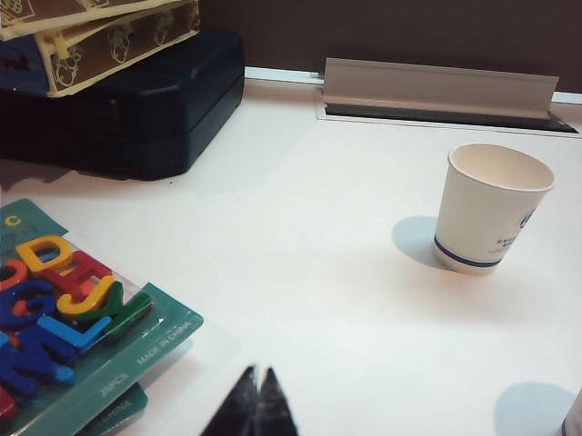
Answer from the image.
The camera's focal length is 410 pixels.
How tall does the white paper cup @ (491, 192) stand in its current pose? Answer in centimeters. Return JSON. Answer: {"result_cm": 8.5}
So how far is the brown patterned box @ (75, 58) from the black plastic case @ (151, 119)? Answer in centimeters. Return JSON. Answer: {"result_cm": 7.2}
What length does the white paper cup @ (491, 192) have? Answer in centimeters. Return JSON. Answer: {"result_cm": 10.1}
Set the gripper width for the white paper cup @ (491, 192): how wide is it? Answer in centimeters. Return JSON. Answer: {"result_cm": 6.3}
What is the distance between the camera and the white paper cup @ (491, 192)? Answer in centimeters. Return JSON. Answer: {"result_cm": 27.6}
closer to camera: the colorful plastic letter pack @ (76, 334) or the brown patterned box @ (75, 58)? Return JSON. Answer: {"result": "colorful plastic letter pack"}
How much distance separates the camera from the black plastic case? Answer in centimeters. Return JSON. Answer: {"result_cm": 36.6}
